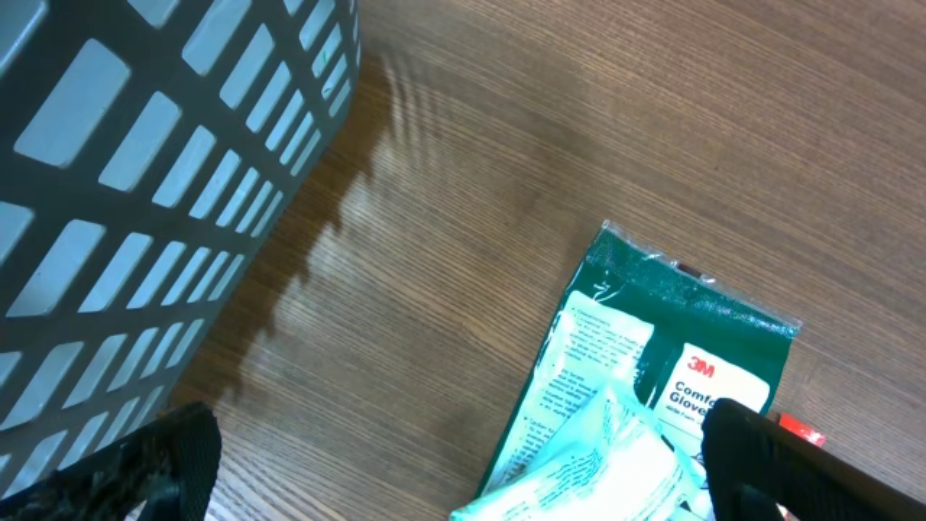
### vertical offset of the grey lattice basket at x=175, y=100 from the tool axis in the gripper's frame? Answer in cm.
Up 5.7 cm.

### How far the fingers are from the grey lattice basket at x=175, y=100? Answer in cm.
10.8 cm.

